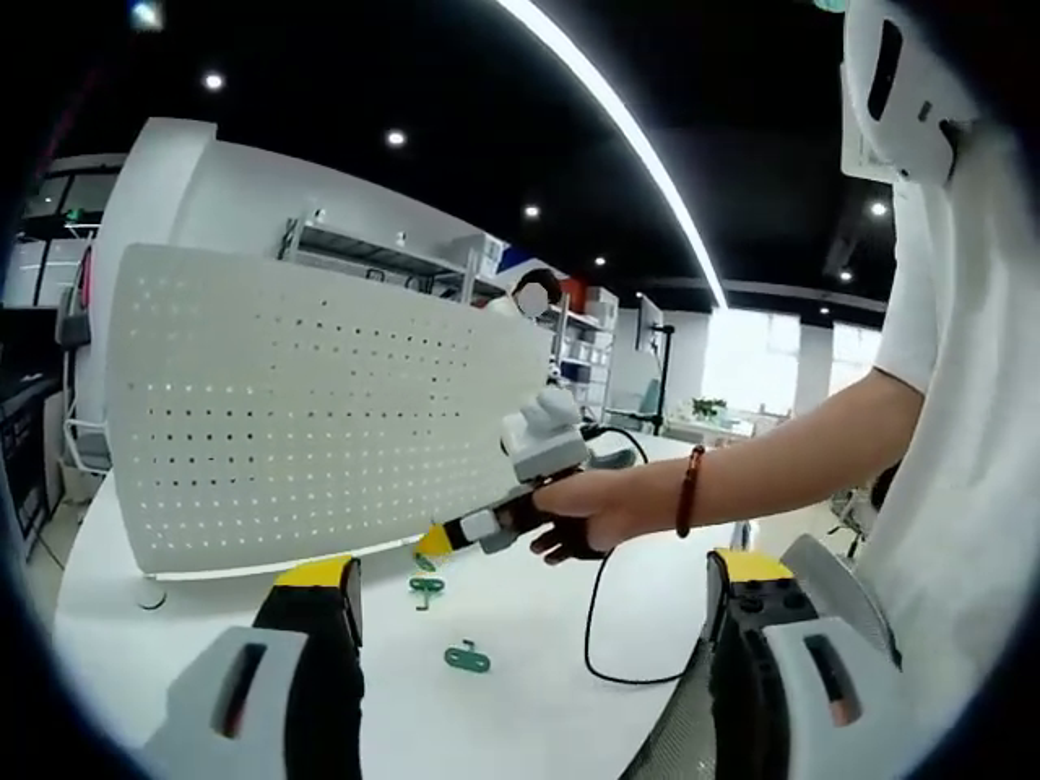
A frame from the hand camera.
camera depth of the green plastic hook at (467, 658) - 252 mm.
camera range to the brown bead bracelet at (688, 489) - 226 mm.
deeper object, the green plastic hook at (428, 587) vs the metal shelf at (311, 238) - The metal shelf.
